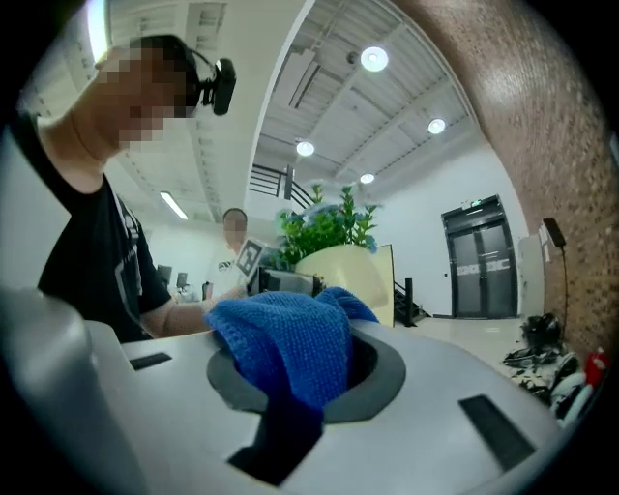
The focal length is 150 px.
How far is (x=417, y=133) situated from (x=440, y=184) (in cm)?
194.2

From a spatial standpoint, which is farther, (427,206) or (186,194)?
(427,206)

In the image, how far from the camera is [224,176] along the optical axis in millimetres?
1645

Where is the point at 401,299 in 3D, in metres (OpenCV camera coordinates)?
(2.779, 1.682, 3.827)

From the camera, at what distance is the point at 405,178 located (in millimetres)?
4768

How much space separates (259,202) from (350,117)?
388.2 cm

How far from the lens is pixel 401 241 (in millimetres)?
4803

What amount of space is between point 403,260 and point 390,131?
4.35 m

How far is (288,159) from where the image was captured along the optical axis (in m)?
5.23

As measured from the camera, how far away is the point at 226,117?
899 millimetres

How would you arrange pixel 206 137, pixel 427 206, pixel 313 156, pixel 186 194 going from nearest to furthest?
pixel 206 137 → pixel 186 194 → pixel 427 206 → pixel 313 156

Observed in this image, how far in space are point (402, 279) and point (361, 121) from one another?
546.1cm

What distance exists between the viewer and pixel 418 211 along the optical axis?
4.34 metres

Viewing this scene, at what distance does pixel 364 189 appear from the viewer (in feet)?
21.95

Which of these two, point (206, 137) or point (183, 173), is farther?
point (183, 173)

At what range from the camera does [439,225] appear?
145.09 inches

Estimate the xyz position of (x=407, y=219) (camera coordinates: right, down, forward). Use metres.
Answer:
(3.545, -0.851, 4.682)
